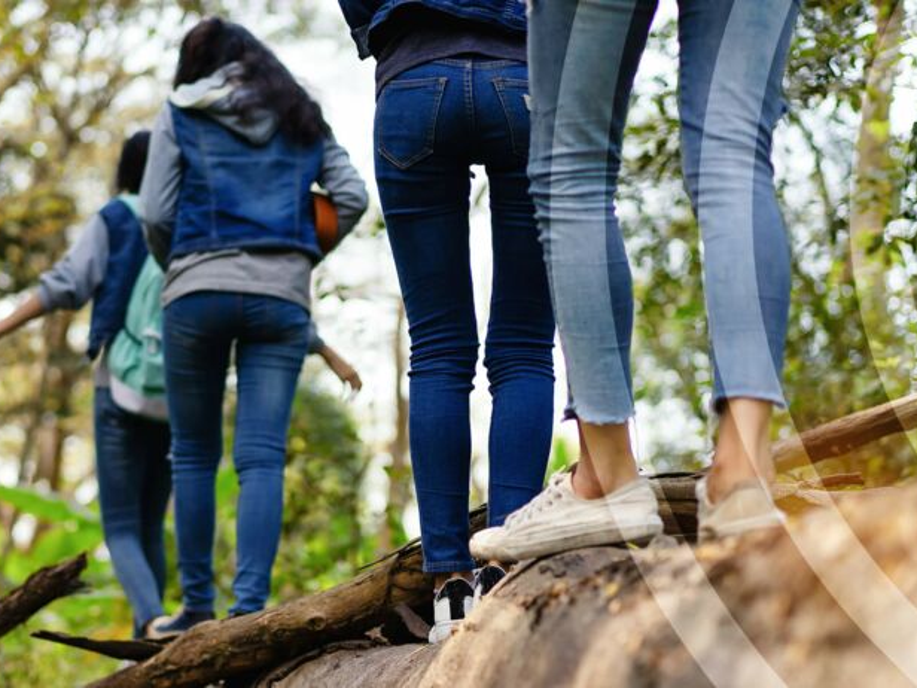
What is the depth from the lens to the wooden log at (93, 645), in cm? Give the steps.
Edge pixels: (30, 635), (164, 646)
Actual size across the line of sight: about 32.2 cm
Size in pixels = sqrt((164 - 30)^2 + (646 - 635)^2) = 134 px
Focal length: about 1380 px
Distance = focal length * actual size / size in pixels = 1380 * 32.2 / 134 = 331.6 cm
